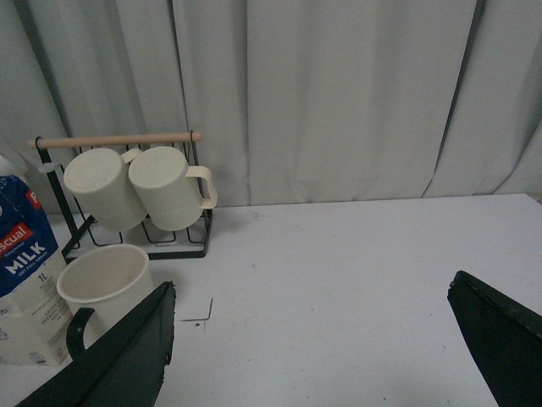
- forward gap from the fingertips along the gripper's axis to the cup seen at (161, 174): 31.8 cm
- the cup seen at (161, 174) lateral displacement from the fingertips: left: 15.0 cm
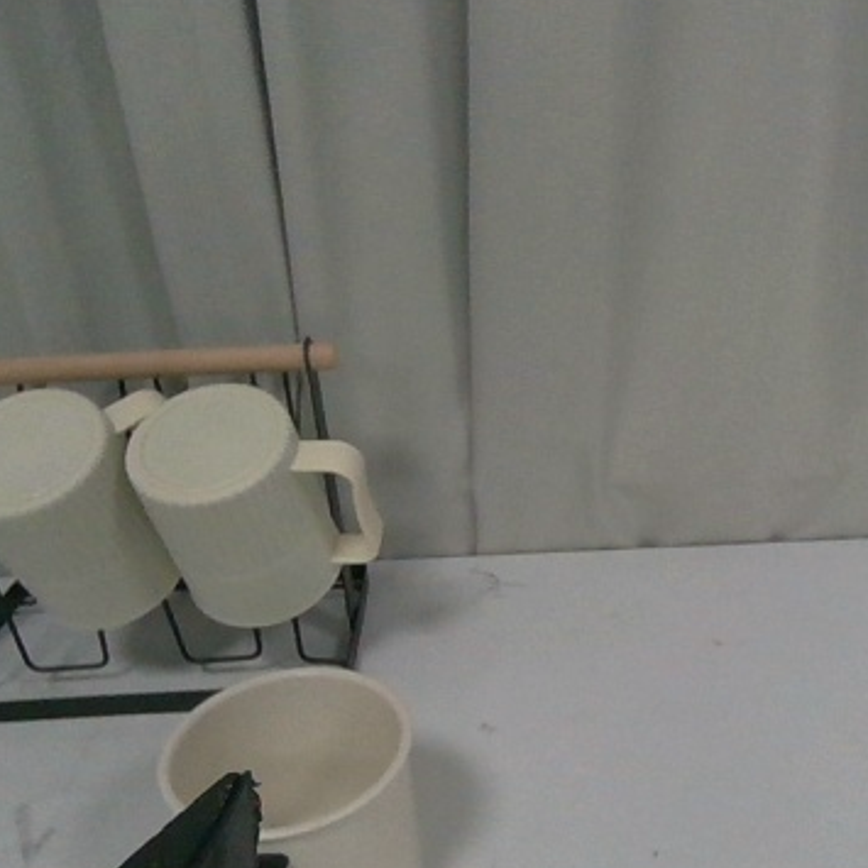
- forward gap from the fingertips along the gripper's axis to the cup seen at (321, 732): 25.1 cm
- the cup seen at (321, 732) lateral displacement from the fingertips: left: 10.2 cm
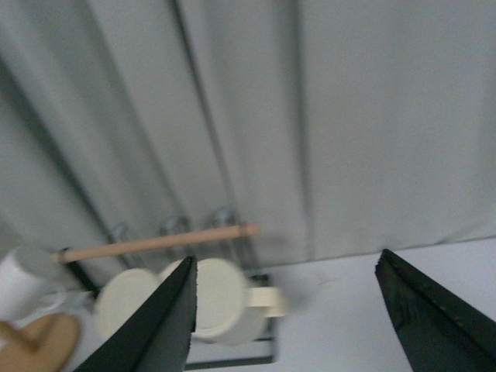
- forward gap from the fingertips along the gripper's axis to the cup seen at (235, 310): 11.9 cm
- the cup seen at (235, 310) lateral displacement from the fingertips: left: 2.1 cm
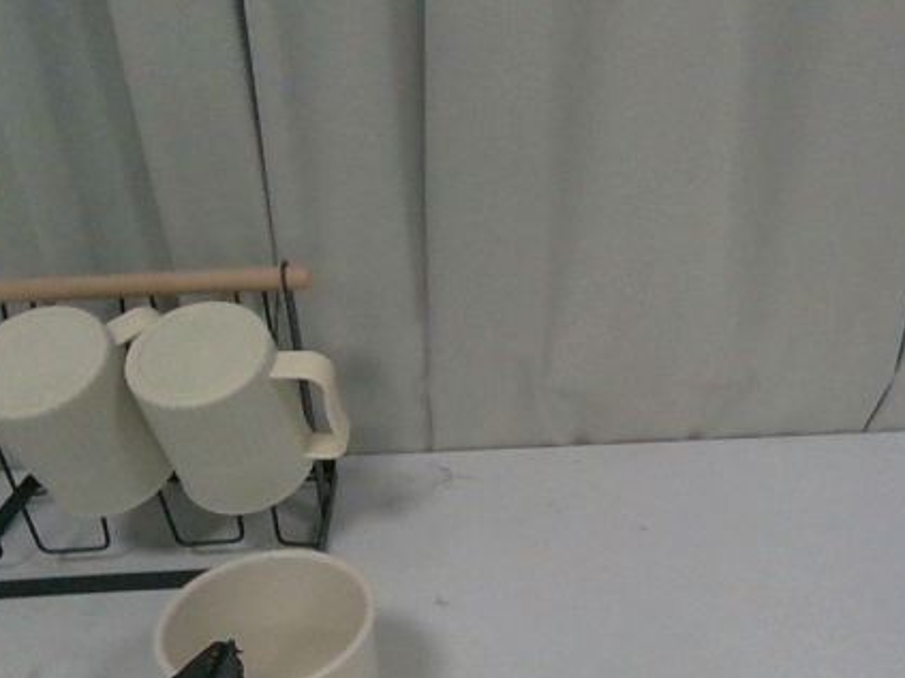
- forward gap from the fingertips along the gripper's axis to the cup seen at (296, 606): 25.1 cm
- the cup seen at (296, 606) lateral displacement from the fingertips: left: 10.2 cm
